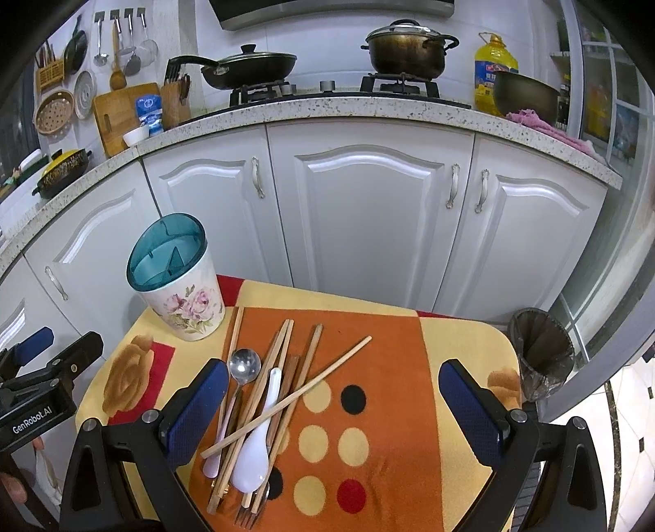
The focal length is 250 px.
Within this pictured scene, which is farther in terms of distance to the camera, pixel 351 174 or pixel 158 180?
pixel 158 180

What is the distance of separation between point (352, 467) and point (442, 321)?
219 millimetres

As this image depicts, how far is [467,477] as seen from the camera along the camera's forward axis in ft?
0.560

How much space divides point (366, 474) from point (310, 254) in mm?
584

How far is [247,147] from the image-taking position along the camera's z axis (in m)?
0.496

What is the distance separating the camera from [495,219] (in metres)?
0.490

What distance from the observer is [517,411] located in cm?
6.1

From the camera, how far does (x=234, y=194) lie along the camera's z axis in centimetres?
59.7

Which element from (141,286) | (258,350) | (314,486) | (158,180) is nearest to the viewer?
(314,486)

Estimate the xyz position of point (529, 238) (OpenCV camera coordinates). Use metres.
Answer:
(0.517, -0.134, 0.491)

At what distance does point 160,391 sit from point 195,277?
16.3 cm

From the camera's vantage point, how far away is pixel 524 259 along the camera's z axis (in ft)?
1.769

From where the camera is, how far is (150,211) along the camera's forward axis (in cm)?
64.2

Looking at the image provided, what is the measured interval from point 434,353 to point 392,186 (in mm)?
378

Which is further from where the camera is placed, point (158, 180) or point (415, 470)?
point (158, 180)

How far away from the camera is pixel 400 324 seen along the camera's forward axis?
320 mm

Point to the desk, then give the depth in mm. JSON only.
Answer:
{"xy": [458, 348], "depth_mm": 285}

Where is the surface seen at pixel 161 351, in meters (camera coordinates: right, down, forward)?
(-0.247, 0.090, 0.304)
